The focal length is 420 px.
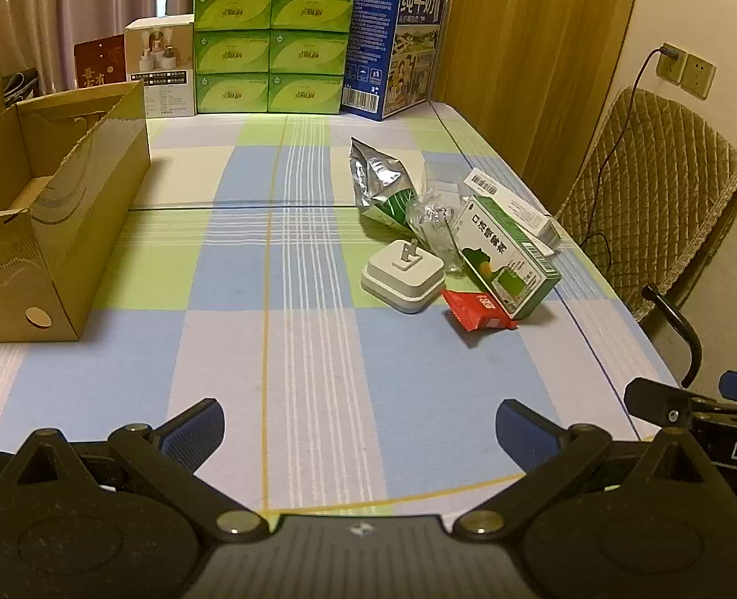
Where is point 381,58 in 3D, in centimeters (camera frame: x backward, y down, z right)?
(-62.2, -40.8, 2.3)

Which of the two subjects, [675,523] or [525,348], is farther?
[525,348]

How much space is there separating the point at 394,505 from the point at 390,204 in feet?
0.961

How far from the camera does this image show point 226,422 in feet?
0.841

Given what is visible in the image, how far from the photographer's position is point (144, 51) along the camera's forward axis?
1.753 feet

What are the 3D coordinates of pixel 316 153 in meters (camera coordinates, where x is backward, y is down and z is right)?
(-0.571, -0.210, -0.074)

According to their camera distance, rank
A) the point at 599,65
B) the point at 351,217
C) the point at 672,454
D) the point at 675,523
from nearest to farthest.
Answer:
the point at 675,523 → the point at 672,454 → the point at 351,217 → the point at 599,65

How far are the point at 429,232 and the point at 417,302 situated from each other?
7.7cm

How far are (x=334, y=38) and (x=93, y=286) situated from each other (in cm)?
53.9

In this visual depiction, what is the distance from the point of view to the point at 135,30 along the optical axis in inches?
19.84

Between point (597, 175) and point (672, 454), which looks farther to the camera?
point (597, 175)

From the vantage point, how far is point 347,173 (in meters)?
0.535

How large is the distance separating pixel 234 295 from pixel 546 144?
3.095 feet

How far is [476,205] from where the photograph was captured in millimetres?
377

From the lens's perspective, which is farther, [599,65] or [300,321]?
[599,65]

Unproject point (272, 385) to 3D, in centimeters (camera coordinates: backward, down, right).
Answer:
(-28.5, 6.1, -6.8)

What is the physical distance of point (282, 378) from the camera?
0.953ft

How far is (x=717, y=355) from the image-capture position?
0.646m

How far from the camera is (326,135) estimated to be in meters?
0.624

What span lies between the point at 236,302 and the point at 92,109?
360 mm

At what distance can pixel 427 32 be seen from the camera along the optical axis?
0.682m

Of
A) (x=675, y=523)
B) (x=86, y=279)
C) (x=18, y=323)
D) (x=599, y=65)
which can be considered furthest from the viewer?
(x=599, y=65)

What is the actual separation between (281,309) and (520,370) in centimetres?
20.5
